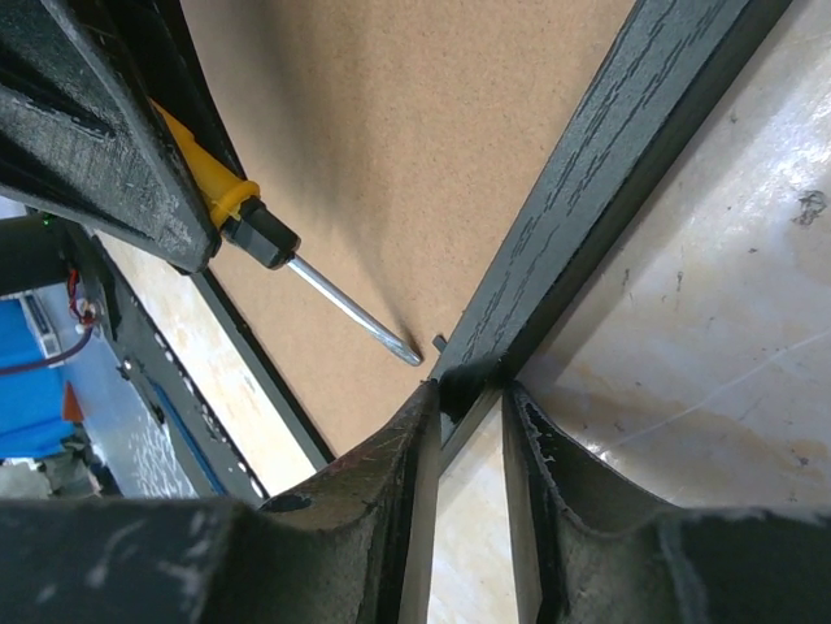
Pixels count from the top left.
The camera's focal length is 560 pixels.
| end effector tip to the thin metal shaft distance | 28 millimeters |
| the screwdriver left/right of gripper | left |
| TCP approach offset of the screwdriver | 33 millimeters |
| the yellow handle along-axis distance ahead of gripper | 38 millimeters |
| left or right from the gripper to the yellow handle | left |
